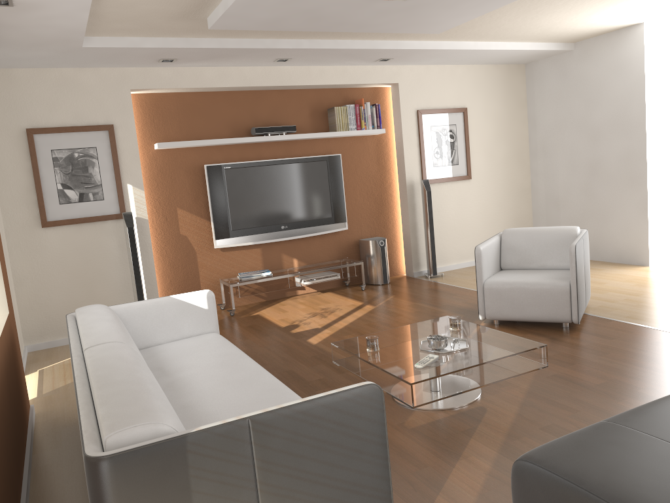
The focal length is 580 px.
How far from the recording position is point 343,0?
3994 mm

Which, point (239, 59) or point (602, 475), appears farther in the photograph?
point (239, 59)

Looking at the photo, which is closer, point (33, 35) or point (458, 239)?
point (33, 35)

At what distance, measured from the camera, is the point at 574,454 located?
1939 millimetres

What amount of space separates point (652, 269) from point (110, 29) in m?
5.75

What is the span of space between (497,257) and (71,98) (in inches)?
161

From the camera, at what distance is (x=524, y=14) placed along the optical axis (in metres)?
5.22

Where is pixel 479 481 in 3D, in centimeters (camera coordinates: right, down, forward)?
(61, 97, 246)

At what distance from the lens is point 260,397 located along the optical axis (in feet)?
8.57

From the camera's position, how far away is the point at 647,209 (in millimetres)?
6319

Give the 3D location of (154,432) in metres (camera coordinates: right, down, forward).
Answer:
(-0.52, 0.52, 1.65)

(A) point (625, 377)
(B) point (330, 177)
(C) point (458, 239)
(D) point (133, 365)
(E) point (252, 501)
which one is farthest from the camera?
(C) point (458, 239)

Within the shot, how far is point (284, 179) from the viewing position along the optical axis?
6.42m

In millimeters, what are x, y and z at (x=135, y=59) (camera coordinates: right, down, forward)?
(-1780, -1710, 5168)

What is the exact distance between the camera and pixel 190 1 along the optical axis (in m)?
3.96

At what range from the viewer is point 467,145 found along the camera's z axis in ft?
23.8

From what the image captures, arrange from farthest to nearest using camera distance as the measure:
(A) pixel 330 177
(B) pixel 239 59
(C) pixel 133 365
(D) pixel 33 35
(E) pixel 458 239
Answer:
(E) pixel 458 239, (A) pixel 330 177, (B) pixel 239 59, (D) pixel 33 35, (C) pixel 133 365

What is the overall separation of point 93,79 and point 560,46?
5118 millimetres

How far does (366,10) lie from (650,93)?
3.65 m

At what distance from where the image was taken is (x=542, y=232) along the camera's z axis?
16.3ft

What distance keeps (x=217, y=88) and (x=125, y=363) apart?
4.27 meters

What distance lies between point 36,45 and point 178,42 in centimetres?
108

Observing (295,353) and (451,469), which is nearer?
(451,469)
